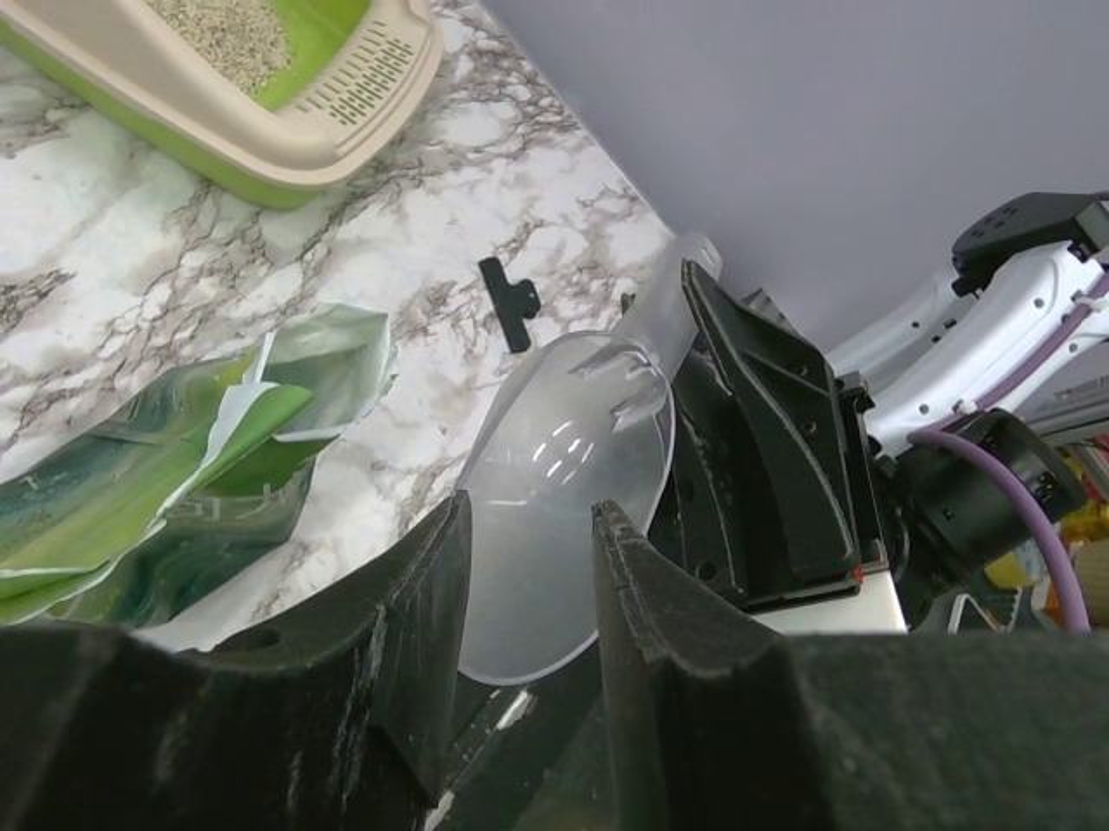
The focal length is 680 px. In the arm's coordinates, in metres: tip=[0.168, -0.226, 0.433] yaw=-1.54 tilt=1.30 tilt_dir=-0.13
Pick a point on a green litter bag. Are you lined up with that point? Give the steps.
Green litter bag: pixel (156, 470)
Going straight down, the gripper lands at: (261, 640)
Offset right in the image ≈ -0.078 m
Offset up in the image ≈ 0.039 m
Image right, in the arm's axes = (cos(yaw), sin(yaw)) = (cos(-1.54), sin(-1.54)) = (0.031, -1.000)
Image up, in the arm's axes = (-sin(yaw), cos(yaw)) = (1.000, 0.031)
Move = offset right × image right + offset up × image up = -0.078 × (0.031, -1.000) + 0.039 × (1.000, 0.031) = (0.037, 0.079) m
New position = tip + move = (0.168, -0.226) + (0.037, 0.079) = (0.205, -0.147) m
Length of the move = √(0.037² + 0.079²) = 0.087 m
Lined up (within 0.02 m)? 0.087 ≥ 0.02, so no
